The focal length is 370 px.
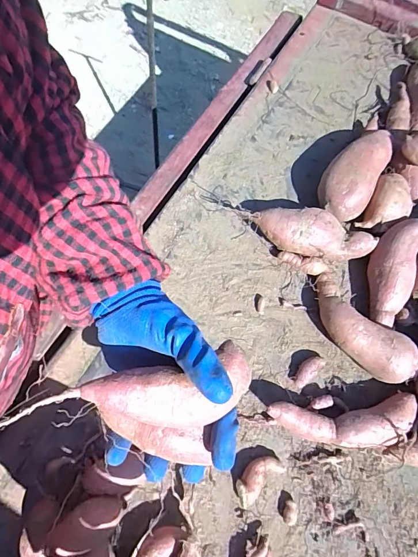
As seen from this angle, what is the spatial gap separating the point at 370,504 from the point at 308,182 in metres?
0.417

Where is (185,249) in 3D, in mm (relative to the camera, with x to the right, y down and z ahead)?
(-32, -39, 507)

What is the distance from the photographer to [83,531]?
1.143 ft

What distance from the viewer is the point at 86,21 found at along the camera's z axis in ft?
5.642

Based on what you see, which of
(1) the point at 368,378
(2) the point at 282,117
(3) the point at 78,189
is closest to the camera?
(3) the point at 78,189

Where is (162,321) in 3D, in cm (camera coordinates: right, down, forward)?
(-3.4, 3.2, 27.5)

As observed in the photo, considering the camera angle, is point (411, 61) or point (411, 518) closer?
point (411, 518)

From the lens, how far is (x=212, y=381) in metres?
0.238

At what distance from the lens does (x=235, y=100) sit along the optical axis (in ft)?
2.091

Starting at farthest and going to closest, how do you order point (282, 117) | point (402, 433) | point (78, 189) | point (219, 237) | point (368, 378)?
point (282, 117), point (219, 237), point (368, 378), point (402, 433), point (78, 189)

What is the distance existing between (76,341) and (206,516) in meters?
0.248

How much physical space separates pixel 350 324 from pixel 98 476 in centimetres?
31.3

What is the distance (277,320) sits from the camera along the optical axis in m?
0.477

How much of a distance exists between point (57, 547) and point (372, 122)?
0.656 metres

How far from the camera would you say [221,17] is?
68.83 inches

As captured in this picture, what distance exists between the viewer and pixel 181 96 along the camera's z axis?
1.527 meters

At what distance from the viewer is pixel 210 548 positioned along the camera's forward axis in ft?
1.281

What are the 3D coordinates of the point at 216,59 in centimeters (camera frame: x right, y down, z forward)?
(3.1, -94.5, 161.0)

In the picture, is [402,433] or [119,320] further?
[402,433]

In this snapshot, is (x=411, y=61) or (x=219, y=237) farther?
(x=411, y=61)

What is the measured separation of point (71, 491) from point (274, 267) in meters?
0.350

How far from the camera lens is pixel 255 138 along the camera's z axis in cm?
57.7

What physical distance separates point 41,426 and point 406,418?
407mm
